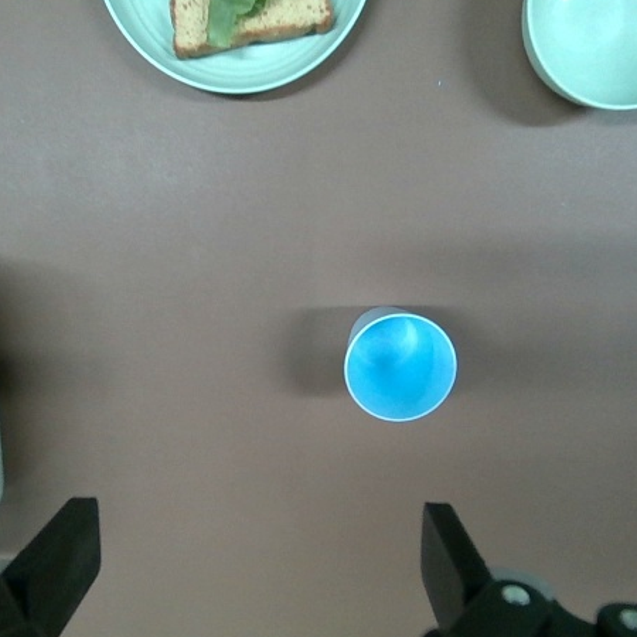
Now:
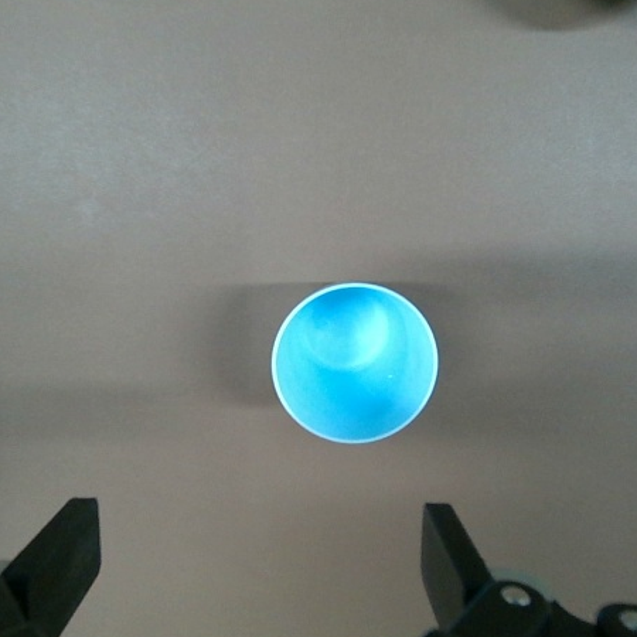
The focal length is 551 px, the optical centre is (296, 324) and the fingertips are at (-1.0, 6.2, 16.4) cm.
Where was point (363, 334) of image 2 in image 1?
[400, 344]
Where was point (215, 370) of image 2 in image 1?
[290, 369]
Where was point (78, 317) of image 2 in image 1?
[188, 332]
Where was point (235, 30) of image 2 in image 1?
[306, 126]
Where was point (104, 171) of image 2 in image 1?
[209, 226]
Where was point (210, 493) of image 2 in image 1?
[282, 462]
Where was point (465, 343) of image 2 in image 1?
[477, 342]
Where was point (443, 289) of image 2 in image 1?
[459, 308]
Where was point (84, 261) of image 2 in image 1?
[193, 290]
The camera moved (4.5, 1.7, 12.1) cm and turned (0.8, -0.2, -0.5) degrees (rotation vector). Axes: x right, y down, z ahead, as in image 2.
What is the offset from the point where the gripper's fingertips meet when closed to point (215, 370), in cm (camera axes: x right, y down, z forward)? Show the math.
In image 1: (290, 369)
Lens distortion: small
With the camera's turn undone = (290, 369) rotated by (-0.8, 0.2, 0.5) degrees = (291, 377)
Disparity in x = 291 - 215 = 76 px
Pixels from centre = 291 - 296 = -5 px
Depth = (focal length · move right - pixels from centre · move ahead) / disparity = (551 · 4.5 - (-5) · 12.1) / 76 = (2479.5 - (-60.5)) / 76 = 2540 / 76 = 33.4 cm
Right of the camera = (x - centre x) · depth / focal length = (215 - 296) · 33.4 / 551 = -4.9 cm
Down from the camera = (y - centre y) · depth / focal length = (370 - 324) · 33.4 / 551 = 2.8 cm
From the fingertips = (right, down, depth) - fingertips = (-4.9, 2.8, 33.4) - (-1.0, 6.2, 16.4) = (-3.9, -3.4, 17.0) cm
Between the fingers? no
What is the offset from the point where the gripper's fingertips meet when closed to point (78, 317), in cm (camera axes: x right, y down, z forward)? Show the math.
In image 1: (188, 332)
Lens distortion: small
With the camera's turn undone = (188, 332) rotated by (-0.8, 0.2, 0.5) degrees = (190, 339)
Disparity in x = 190 - 78 = 112 px
Pixels from centre = 190 - 296 = -106 px
Depth = (focal length · move right - pixels from centre · move ahead) / disparity = (551 · 4.5 - (-106) · 12.1) / 112 = (2479.5 - (-1282.6)) / 112 = 3762.1 / 112 = 33.6 cm
Right of the camera = (x - centre x) · depth / focal length = (78 - 296) · 33.6 / 551 = -13.3 cm
Down from the camera = (y - centre y) · depth / focal length = (317 - 324) · 33.6 / 551 = -0.4 cm
From the fingertips = (right, down, depth) - fingertips = (-13.3, -0.4, 33.6) - (-1.0, 6.2, 16.4) = (-12.3, -6.6, 17.2) cm
Between the fingers? no
